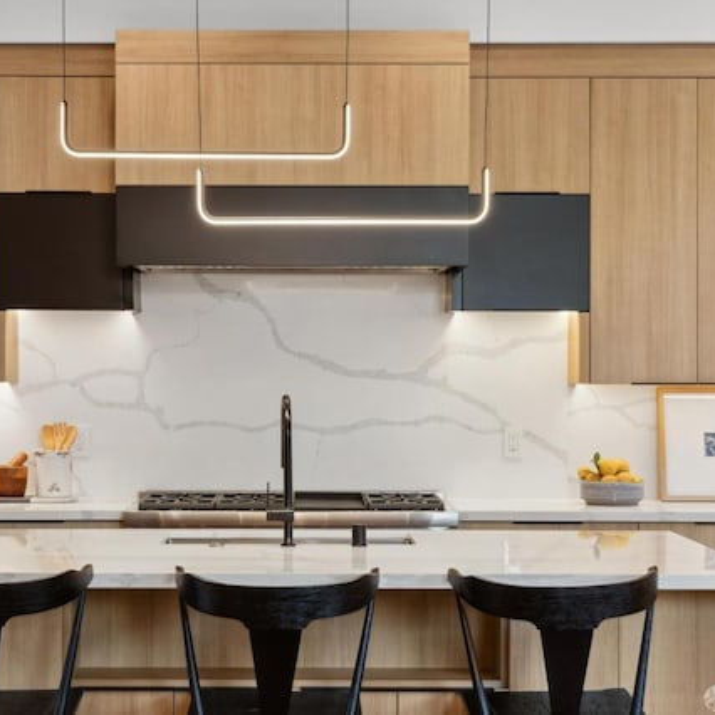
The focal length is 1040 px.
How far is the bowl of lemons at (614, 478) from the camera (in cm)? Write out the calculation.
Edges: (578, 479), (641, 479)
Real size ~ 23.9 cm
Size in the image = 641 - 578 = 63 px
Depth = focal length * real size / size in the image = 1040 * 23.9 / 63 = 394.5 cm
